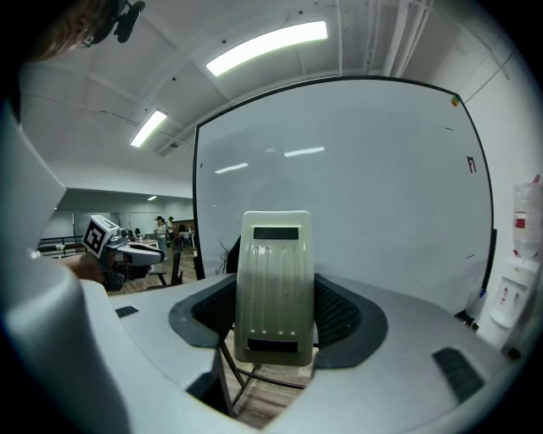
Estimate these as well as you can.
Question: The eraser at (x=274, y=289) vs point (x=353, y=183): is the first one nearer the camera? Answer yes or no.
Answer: yes

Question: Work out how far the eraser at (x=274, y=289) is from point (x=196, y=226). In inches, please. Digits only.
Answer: 19.7

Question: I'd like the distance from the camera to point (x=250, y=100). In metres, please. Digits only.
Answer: 0.391

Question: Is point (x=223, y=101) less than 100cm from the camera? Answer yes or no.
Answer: no

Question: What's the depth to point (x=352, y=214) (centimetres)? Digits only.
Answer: 29.9

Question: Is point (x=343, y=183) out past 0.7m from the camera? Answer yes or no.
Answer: no

